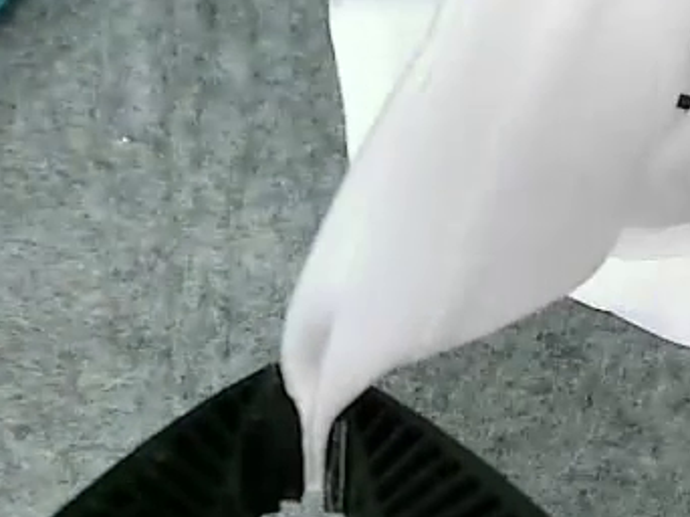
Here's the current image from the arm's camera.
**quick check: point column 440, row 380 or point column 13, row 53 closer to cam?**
Point column 13, row 53, I think.

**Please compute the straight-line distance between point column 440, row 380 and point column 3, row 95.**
approx 10.4 cm

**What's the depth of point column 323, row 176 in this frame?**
Its depth is about 17.4 cm.

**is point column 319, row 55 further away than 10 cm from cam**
Yes

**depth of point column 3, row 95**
Its depth is about 16.5 cm.

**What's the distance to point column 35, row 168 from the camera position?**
Its depth is about 17.2 cm.

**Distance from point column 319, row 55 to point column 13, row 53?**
The distance is about 5.4 cm.

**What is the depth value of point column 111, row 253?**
About 18.2 cm from the camera.

